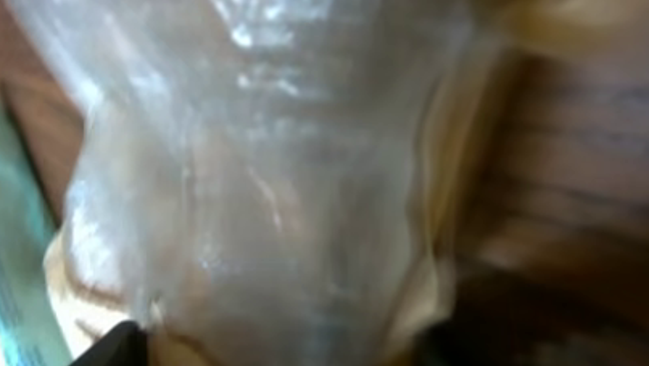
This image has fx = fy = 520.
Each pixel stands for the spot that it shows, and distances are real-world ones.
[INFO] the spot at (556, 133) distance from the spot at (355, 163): 2.9 centimetres
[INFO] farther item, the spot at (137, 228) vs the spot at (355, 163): the spot at (137, 228)
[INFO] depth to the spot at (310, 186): 8.6 centimetres
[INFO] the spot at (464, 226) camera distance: 8.6 centimetres
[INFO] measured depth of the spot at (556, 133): 7.2 centimetres
